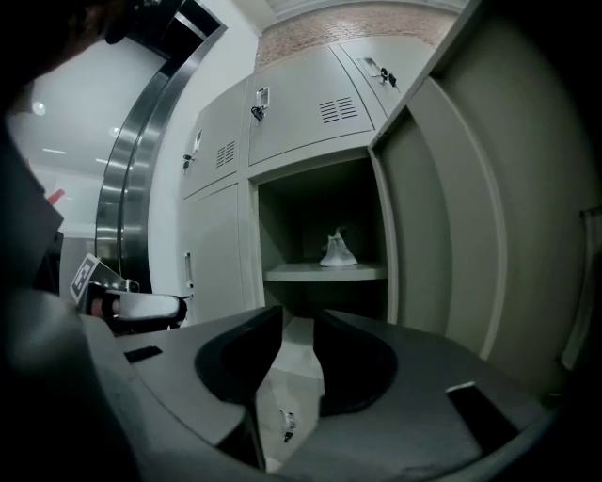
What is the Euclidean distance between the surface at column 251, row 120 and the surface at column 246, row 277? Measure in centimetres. 39
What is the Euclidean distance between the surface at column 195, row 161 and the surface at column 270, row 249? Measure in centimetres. 40
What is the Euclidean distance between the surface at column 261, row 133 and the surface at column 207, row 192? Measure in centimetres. 21
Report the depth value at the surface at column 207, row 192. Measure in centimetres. 34
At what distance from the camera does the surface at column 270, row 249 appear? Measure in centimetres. 40
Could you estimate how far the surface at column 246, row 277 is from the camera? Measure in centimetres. 28
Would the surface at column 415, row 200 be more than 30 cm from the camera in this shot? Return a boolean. false
